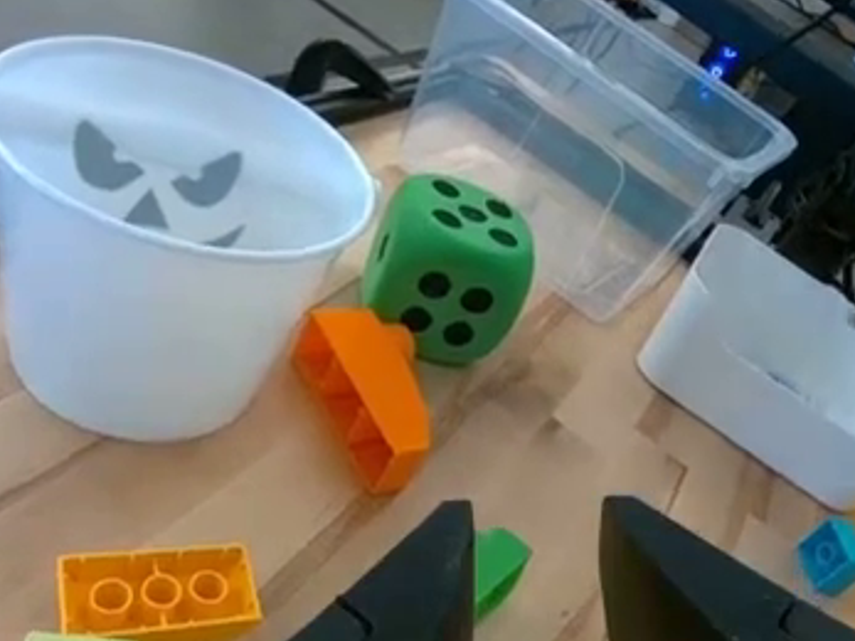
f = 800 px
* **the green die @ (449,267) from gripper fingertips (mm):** 322
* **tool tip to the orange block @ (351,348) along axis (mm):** 280
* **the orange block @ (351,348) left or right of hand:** left
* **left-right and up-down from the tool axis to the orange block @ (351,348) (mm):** 70 to the left, 60 down
